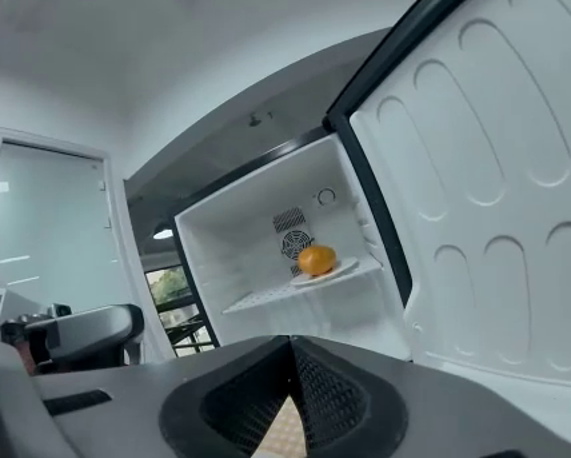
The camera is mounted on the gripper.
pixel [268, 281] / pixel [470, 207] distance (centimeters) = 52
pixel [470, 207] depth estimate (centimeters) = 15
lens-to-pixel [147, 207] distance (centimeters) = 260
camera depth of pixel [268, 281] (centimeters) = 58
depth reading for pixel [134, 287] (centimeters) = 135
straight-line distance pixel [132, 152] to pixel [331, 287] (centimeters) = 207
closest to lens, pixel [132, 152] or pixel [266, 273] = pixel [266, 273]
pixel [331, 287] depth (centimeters) = 53
